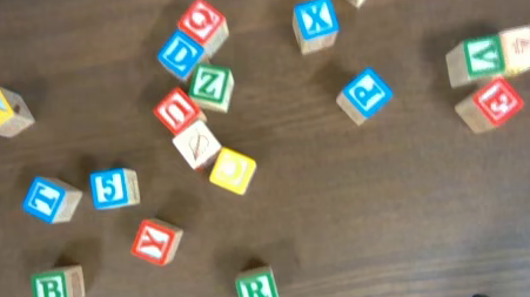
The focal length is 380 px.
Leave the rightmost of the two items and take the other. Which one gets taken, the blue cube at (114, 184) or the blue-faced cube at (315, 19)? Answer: the blue cube
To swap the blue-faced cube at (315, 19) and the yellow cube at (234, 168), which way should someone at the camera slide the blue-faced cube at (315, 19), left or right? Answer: left
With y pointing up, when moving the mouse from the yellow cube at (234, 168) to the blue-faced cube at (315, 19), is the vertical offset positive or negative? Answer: positive
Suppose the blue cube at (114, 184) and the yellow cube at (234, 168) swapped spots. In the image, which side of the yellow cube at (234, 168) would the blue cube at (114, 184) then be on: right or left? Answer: right
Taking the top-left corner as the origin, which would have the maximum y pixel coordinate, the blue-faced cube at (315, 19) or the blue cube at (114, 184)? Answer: the blue cube
